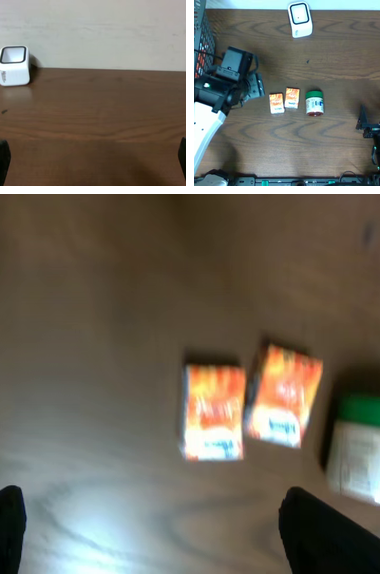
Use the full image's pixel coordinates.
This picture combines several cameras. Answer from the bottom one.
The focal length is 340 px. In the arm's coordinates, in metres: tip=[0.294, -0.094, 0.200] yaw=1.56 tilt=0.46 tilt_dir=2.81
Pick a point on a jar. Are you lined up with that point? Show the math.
Jar: at (374, 453)
Spot straight below the gripper: (111, 416)
Offset right in the picture ~ 0.208 m
Offset up in the picture ~ -0.024 m
Picture right, in the arm's axes = (cos(yaw), sin(yaw)) = (cos(1.56), sin(1.56)) = (0.011, 1.000)
Picture up, in the arm's axes = (-sin(yaw), cos(yaw)) = (-1.000, 0.011)
Move = offset right * picture right + offset up * picture up = 0.208 * (0.011, 1.000) + (-0.024) * (-1.000, 0.011) = (0.026, 0.208) m
Goal = tip + move = (0.294, -0.094) + (0.026, 0.208) = (0.320, 0.114) m
Distance to move = sqrt(0.026**2 + 0.208**2) = 0.210 m
Lined up (within 0.02 m)? 0.210 >= 0.02, so no
